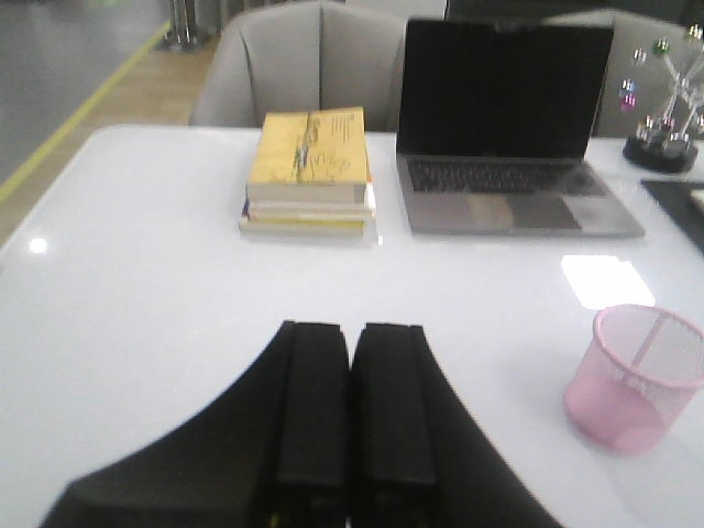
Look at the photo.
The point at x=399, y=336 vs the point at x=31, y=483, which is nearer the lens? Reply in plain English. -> The point at x=399, y=336.
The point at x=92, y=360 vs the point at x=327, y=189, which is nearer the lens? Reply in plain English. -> The point at x=92, y=360.
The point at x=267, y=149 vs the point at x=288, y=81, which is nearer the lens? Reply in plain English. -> The point at x=267, y=149.
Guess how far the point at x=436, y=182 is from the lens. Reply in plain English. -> About 77 cm from the camera.
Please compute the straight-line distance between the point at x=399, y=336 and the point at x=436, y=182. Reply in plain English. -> Straight line: 68 cm.
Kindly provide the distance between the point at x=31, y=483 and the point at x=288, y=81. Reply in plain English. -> About 77 cm apart.
